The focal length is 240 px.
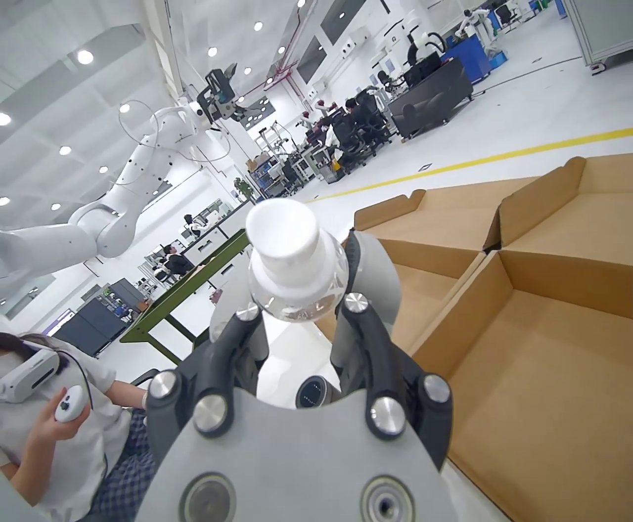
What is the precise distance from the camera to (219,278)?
6.959 feet

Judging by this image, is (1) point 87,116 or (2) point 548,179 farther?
(1) point 87,116

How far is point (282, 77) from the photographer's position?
674.6cm

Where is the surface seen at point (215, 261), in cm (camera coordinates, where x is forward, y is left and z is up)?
(103.8, 39.8, -4.6)

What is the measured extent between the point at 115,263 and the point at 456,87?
778.3 centimetres

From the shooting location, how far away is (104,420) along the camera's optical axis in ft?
2.015

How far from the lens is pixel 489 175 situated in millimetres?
1561

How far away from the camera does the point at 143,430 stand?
66.9 centimetres

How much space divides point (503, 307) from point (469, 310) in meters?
0.058

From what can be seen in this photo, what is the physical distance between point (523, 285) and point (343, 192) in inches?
143.09

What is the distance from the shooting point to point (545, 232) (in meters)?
0.256

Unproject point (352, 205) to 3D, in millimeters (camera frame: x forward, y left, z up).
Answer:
(2983, -582, 580)

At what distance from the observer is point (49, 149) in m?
3.688

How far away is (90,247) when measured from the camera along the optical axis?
19.37 inches

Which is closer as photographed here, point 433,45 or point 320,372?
point 320,372

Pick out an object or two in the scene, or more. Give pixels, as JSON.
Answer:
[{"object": "white-capped bottle", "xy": [283, 239]}]

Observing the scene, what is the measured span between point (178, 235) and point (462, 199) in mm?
6800

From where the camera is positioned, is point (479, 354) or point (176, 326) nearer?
point (479, 354)
